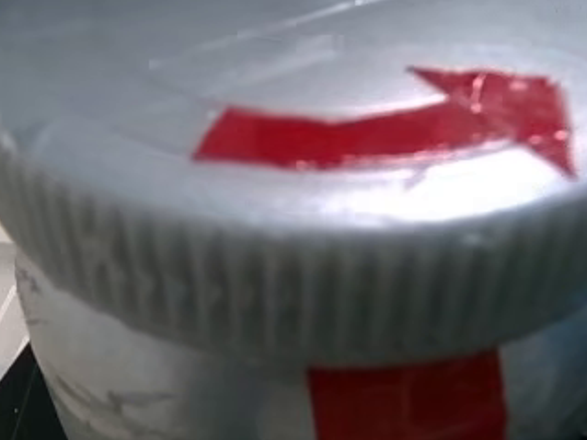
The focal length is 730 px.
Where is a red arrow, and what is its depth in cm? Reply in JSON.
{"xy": [488, 107], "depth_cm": 5.4}
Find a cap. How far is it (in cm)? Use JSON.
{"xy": [354, 116], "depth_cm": 5.3}
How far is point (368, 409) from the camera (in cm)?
5.9
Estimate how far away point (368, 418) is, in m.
0.060
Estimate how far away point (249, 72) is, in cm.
5.8
